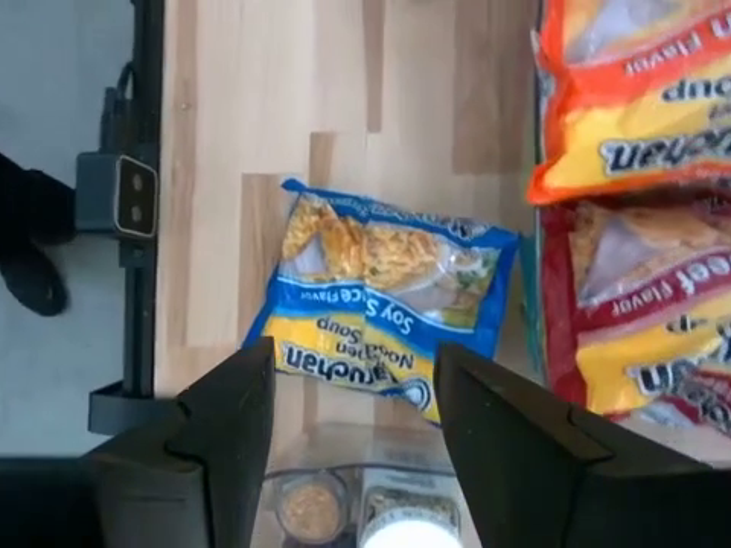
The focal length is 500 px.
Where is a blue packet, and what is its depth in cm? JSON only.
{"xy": [386, 299], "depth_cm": 25.6}
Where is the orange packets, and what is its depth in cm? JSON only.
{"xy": [676, 130], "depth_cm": 17.6}
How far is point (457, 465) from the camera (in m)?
0.09
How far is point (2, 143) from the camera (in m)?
1.25
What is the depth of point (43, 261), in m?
1.15
